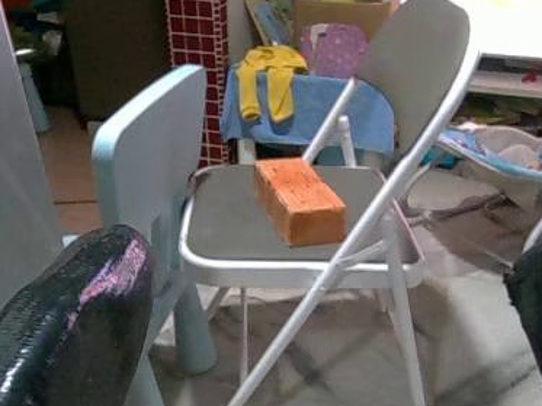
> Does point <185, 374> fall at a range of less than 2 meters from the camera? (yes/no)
yes
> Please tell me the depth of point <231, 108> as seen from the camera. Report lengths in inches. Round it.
66 inches
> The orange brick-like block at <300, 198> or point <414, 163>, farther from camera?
the orange brick-like block at <300, 198>
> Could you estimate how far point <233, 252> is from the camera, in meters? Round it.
0.85 meters
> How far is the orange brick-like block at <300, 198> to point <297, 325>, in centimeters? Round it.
19 centimeters
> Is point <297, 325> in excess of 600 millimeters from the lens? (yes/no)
yes
